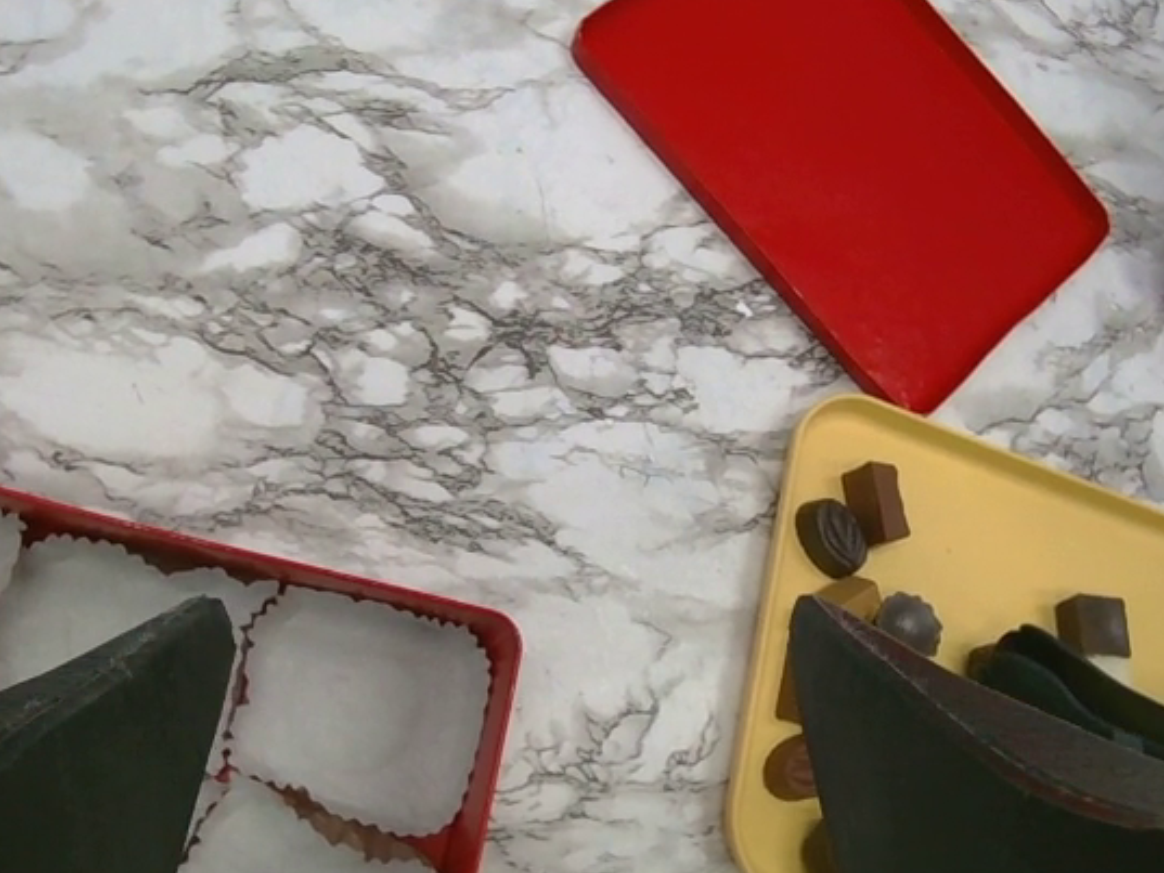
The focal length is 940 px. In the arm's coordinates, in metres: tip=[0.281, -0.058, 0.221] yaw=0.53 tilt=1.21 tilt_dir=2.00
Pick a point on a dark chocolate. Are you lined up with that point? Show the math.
Dark chocolate: at (1089, 616)
Going straight down, the gripper lands at: (381, 727)
Offset right in the image ≈ 0.309 m
Offset up in the image ≈ 0.054 m
Image right, in the arm's axes = (cos(yaw), sin(yaw)) = (cos(0.53), sin(0.53)) = (0.863, 0.506)
Image up, in the arm's axes = (-sin(yaw), cos(yaw)) = (-0.506, 0.863)
Move = offset right × image right + offset up × image up = 0.309 × (0.863, 0.506) + 0.054 × (-0.506, 0.863) = (0.239, 0.203) m
Goal = tip + move = (0.281, -0.058) + (0.239, 0.203) = (0.520, 0.145) m
Distance to move = √(0.239² + 0.203²) = 0.314 m
Lined up (within 0.02 m)? 0.314 ≥ 0.02, so no
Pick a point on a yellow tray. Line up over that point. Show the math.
Yellow tray: at (1026, 540)
Going straight down, the gripper lands at: (381, 727)
Offset right in the image ≈ 0.296 m
Offset up in the image ≈ 0.093 m
Image right, in the arm's axes = (cos(yaw), sin(yaw)) = (cos(0.53), sin(0.53)) = (0.863, 0.506)
Image up, in the arm's axes = (-sin(yaw), cos(yaw)) = (-0.506, 0.863)
Move = offset right × image right + offset up × image up = 0.296 × (0.863, 0.506) + 0.093 × (-0.506, 0.863) = (0.208, 0.230) m
Goal = tip + move = (0.281, -0.058) + (0.208, 0.230) = (0.489, 0.172) m
Distance to move = √(0.208² + 0.230²) = 0.310 m
Lined up to begin with (within 0.02 m)? 0.310 ≥ 0.02, so no
